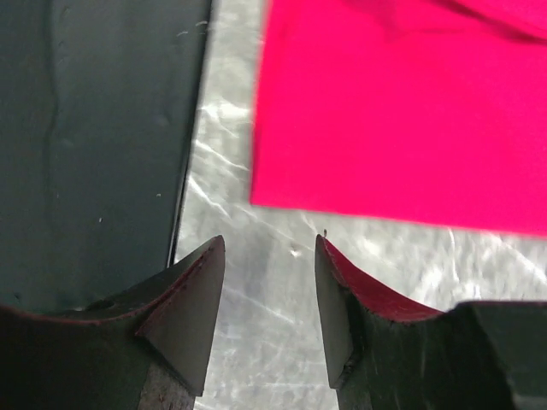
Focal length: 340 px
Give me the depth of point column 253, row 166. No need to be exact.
approximately 19 cm

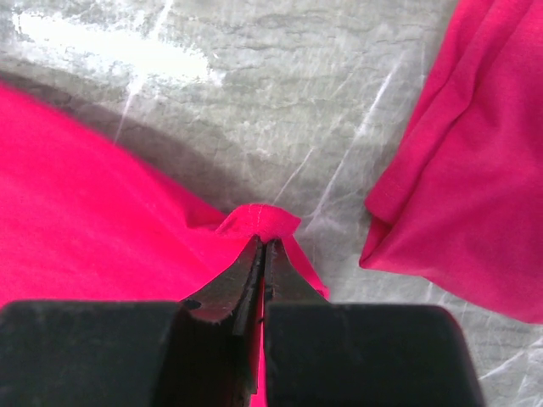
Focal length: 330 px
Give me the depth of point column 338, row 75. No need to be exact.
approximately 17 cm

